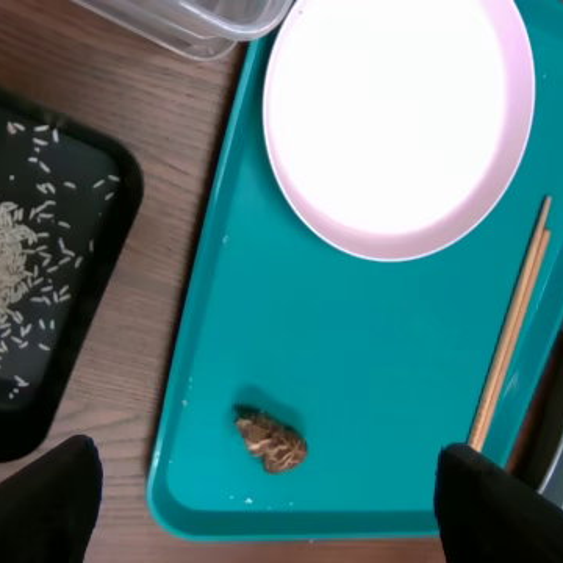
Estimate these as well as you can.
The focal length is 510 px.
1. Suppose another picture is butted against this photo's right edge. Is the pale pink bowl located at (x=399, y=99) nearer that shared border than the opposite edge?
yes
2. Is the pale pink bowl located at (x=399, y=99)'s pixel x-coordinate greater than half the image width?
yes
